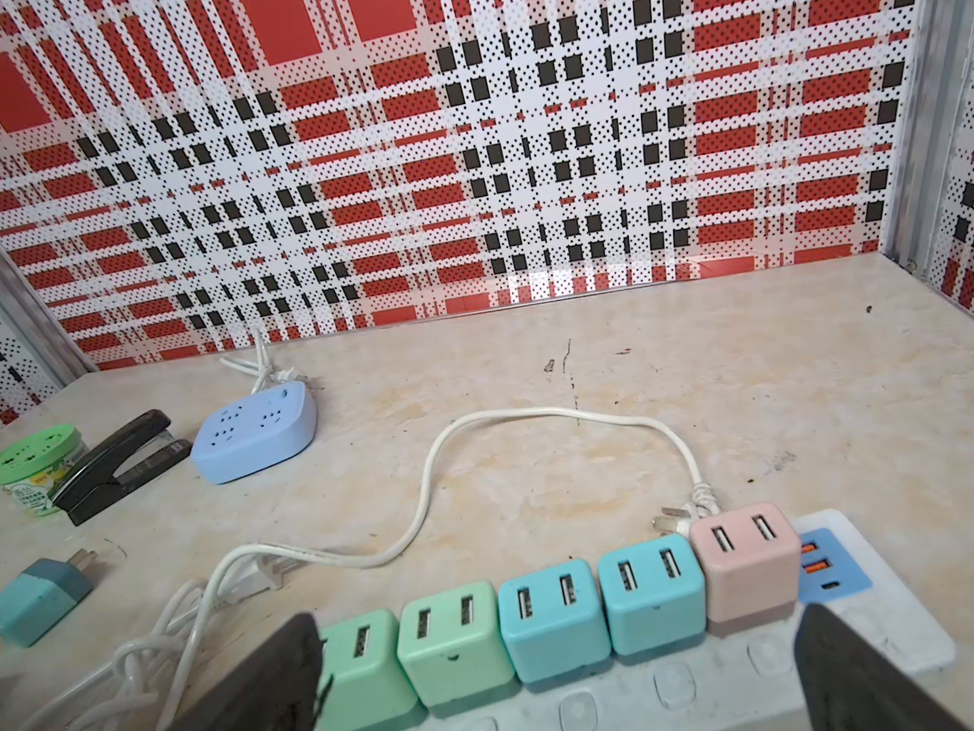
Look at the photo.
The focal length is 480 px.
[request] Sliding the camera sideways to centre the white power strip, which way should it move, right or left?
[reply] right
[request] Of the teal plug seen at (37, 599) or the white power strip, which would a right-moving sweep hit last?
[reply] the white power strip
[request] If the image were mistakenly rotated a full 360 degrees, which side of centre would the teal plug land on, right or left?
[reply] left
